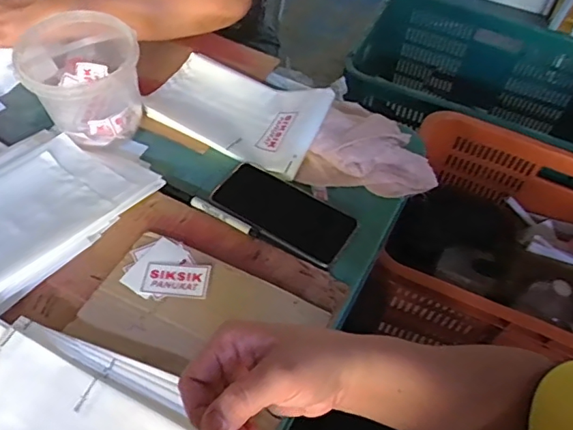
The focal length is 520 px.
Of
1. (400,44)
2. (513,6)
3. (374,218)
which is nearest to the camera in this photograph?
(374,218)

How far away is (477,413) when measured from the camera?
0.38m

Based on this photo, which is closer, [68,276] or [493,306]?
[68,276]

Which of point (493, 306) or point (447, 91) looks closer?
point (493, 306)

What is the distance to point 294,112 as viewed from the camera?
662 mm

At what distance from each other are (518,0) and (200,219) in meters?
2.34

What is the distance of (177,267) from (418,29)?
2.936 ft

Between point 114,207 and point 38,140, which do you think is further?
point 38,140

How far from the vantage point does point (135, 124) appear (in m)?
0.66

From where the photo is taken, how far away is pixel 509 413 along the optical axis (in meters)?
0.38

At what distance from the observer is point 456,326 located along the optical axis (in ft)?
2.46

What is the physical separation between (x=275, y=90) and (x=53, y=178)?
30.8 cm

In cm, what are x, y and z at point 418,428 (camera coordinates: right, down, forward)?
(9.7, 15.7, 37.8)

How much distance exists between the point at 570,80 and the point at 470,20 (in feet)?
0.87

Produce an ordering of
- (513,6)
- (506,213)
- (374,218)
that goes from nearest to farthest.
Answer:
1. (374,218)
2. (506,213)
3. (513,6)

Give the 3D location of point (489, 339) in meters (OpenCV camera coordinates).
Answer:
(0.306, 0.187, 0.778)

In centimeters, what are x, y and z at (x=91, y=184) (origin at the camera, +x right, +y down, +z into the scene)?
(-21.9, -3.4, 58.0)

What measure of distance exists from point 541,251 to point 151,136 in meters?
0.64

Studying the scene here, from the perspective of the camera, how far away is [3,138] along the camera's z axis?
65.4 centimetres

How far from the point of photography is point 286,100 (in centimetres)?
69.0

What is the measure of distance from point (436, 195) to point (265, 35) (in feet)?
1.70

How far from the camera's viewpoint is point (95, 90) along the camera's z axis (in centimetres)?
56.5

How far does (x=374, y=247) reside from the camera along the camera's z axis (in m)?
0.58
